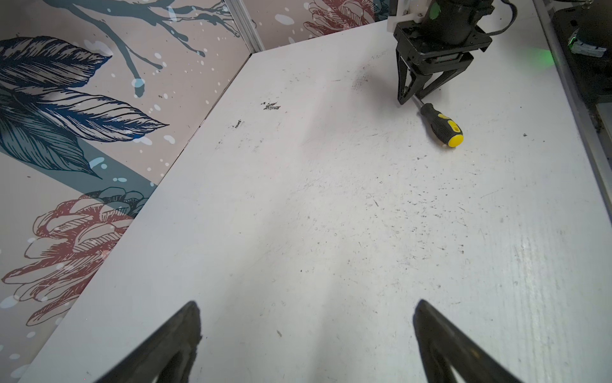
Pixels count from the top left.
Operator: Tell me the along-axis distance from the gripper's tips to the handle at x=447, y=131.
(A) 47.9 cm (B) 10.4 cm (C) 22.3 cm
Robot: C
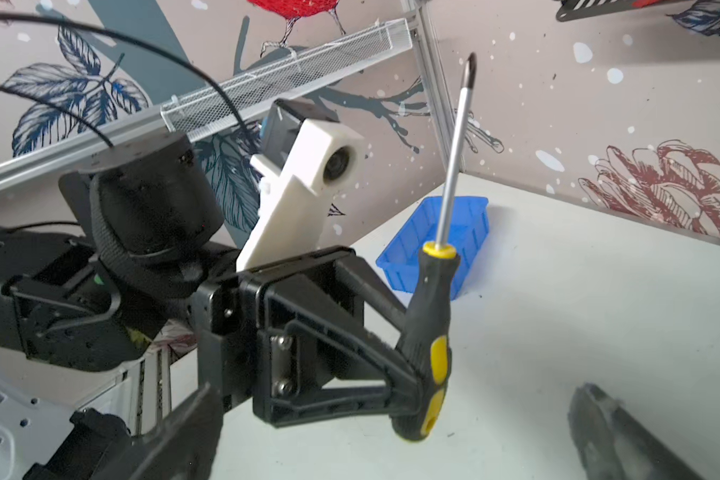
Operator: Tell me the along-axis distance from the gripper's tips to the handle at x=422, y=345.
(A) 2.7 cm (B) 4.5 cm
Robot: B
